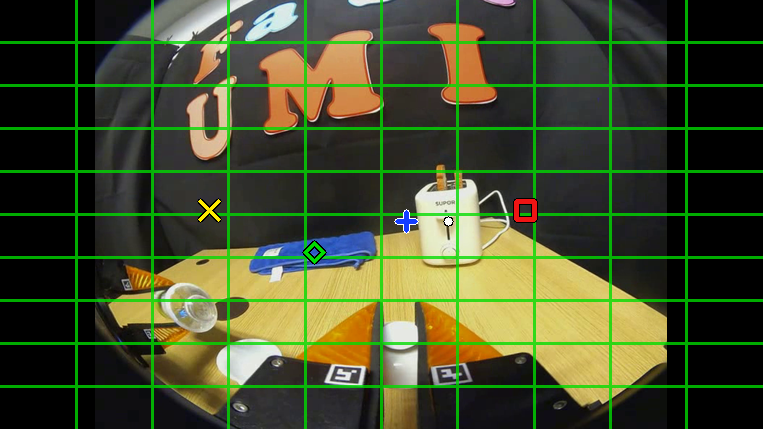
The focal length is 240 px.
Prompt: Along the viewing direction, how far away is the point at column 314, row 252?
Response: 0.609 m

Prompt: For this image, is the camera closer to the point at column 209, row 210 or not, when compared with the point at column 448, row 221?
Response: no

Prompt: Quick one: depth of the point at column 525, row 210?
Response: 0.604 m

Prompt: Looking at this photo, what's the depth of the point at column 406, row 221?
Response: 0.695 m

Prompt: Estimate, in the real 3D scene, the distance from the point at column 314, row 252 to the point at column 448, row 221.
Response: 0.375 m

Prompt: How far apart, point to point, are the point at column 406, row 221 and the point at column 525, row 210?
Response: 0.371 m

